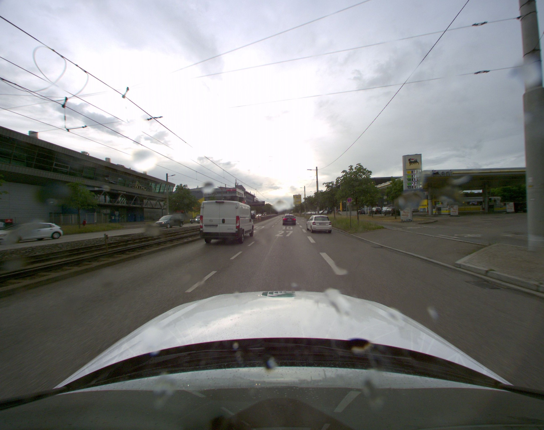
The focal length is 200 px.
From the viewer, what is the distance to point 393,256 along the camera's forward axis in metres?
7.52

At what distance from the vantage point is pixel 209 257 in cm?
737

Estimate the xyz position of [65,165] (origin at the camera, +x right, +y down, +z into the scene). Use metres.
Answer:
(-42.45, -9.65, 41.13)

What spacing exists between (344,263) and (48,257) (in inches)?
502

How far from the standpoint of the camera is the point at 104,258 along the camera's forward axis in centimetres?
861

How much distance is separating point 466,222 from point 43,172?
63.2 meters

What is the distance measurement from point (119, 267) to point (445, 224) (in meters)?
22.3

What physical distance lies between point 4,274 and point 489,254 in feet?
48.2

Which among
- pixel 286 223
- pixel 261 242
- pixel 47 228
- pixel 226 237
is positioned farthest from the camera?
pixel 286 223

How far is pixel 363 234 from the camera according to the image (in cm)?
1460

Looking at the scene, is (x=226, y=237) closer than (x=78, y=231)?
Yes

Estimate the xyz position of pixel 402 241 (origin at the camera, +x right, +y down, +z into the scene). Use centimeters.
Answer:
(649, 141, 1046)

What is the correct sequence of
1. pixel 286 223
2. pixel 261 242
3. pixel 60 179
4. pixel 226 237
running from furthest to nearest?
pixel 60 179 > pixel 286 223 > pixel 261 242 > pixel 226 237

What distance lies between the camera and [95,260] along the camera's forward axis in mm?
8140

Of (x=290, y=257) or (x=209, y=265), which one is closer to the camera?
(x=209, y=265)

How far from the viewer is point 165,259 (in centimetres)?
710

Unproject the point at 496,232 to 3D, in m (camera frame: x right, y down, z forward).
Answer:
(11.94, 1.02, 11.01)

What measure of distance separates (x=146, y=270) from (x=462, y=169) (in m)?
34.7

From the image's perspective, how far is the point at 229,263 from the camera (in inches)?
254

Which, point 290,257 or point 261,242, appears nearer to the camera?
point 290,257

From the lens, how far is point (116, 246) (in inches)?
440

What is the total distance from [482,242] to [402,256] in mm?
4367

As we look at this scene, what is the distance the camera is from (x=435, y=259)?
21.7 ft
